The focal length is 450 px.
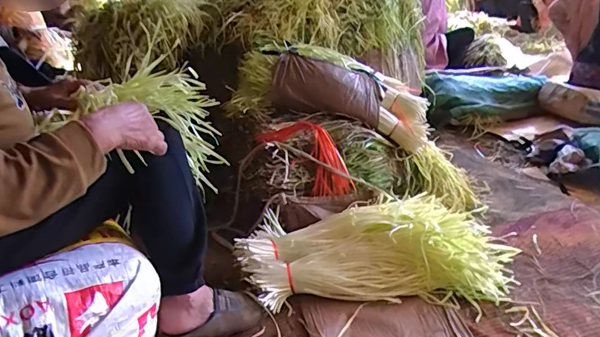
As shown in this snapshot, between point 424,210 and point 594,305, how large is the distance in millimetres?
414

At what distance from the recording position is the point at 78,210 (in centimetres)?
84.2

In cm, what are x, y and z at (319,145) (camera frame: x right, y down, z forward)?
(5.5, -6.6, 126.9)

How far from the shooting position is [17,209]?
0.567 metres

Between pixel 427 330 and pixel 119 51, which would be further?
pixel 119 51

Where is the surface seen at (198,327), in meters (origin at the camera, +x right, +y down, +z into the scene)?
(-0.203, 0.318, 0.897)

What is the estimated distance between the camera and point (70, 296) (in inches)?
27.87

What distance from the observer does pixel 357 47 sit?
1775 millimetres

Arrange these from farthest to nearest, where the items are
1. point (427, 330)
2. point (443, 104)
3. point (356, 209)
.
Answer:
point (443, 104)
point (356, 209)
point (427, 330)

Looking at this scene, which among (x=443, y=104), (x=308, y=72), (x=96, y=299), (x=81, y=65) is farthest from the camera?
(x=443, y=104)

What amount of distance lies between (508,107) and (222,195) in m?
1.493

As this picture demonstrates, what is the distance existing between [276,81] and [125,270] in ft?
2.544

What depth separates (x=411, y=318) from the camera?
96.1 cm

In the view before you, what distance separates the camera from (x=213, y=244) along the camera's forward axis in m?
1.363

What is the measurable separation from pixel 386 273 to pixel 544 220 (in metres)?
0.590

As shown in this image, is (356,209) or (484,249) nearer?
(484,249)

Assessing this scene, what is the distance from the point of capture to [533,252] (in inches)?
45.53

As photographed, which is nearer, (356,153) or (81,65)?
(356,153)

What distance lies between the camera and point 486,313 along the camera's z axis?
96.5 cm

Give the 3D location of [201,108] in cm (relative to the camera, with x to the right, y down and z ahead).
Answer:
(-21.4, -13.1, 97.7)

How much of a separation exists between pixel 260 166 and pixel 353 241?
0.337m

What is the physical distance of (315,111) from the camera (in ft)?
4.531

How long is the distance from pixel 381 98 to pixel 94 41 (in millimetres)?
977
